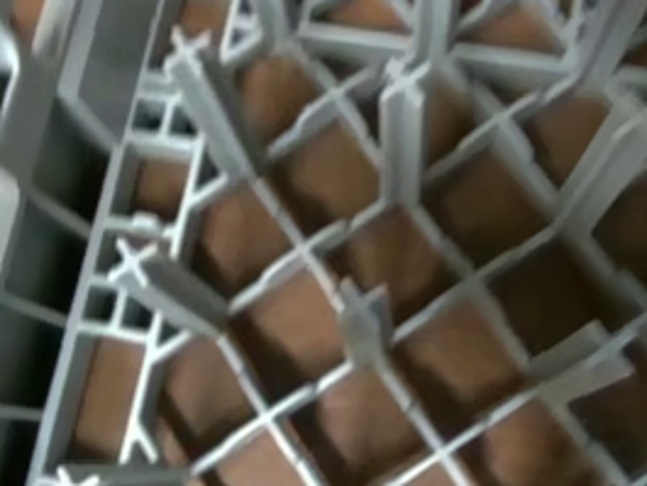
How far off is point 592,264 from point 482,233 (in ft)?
0.12

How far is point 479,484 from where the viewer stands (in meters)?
0.25

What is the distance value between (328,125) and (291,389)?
9.3 cm

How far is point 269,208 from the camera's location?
26.3cm

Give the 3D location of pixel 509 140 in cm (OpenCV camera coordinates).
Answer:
(5.9, -3.2, 26.0)

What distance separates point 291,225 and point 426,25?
0.07 metres

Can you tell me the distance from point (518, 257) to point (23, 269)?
15.3cm

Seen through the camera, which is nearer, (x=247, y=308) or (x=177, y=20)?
(x=247, y=308)

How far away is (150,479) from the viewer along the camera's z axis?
0.21m

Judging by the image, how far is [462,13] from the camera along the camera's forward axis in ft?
0.93

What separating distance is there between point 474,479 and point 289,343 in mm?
75

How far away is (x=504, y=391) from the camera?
0.26 m

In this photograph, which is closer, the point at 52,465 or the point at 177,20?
the point at 52,465

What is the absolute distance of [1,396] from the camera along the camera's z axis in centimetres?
23.2

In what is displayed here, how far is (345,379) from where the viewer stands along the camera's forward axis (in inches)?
10.25

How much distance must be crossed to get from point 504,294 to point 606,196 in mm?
55

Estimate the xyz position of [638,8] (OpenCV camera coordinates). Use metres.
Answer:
(0.087, -0.064, 0.226)

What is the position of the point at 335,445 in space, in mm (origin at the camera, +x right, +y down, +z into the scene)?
(4, 67, 256)

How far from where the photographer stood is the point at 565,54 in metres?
0.27

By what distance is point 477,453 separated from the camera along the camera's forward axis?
0.25 m
